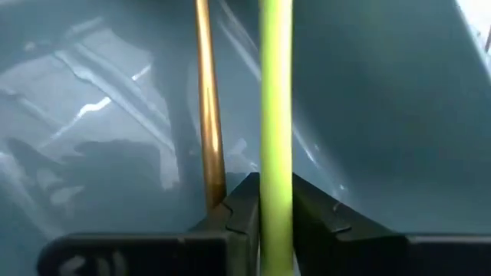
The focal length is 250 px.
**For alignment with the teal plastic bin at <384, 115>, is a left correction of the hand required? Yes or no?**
no

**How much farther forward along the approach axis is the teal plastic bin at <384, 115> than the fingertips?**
about 2.3 centimeters

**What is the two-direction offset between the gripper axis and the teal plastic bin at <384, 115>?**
right 5.8 centimeters, up 2.4 centimeters

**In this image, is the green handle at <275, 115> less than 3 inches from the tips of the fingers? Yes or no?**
yes

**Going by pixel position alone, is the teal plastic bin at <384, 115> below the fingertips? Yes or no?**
no

